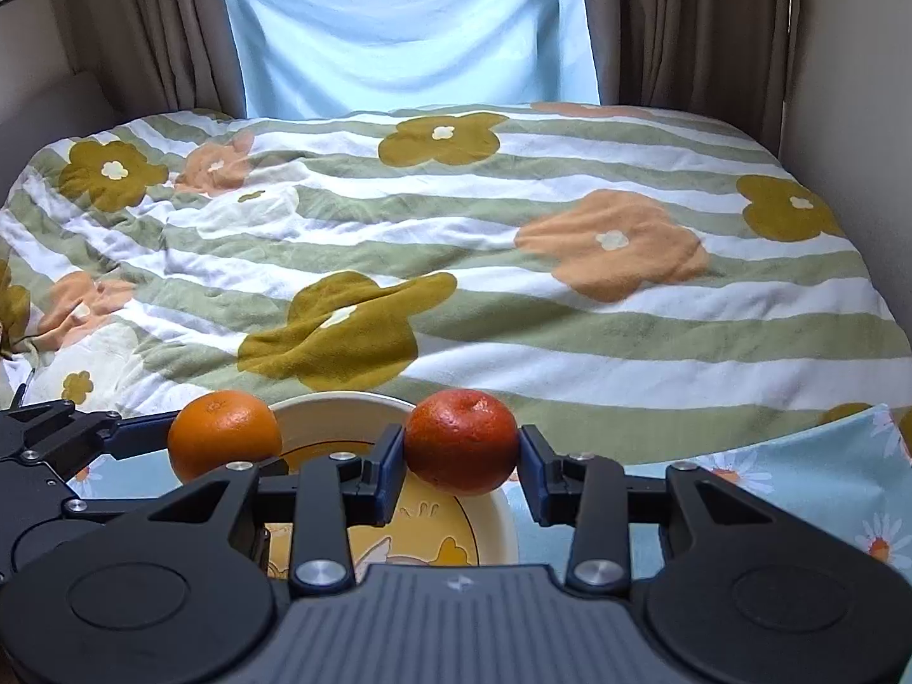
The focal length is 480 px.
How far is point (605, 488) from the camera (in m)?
0.085
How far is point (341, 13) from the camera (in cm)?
117.8
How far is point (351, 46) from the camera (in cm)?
124.8
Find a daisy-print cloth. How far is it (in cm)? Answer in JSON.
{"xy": [844, 476], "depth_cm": 22.4}
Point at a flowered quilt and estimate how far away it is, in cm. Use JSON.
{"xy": [633, 275], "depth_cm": 61.9}
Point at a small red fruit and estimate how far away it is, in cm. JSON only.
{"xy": [460, 435], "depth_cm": 12.9}
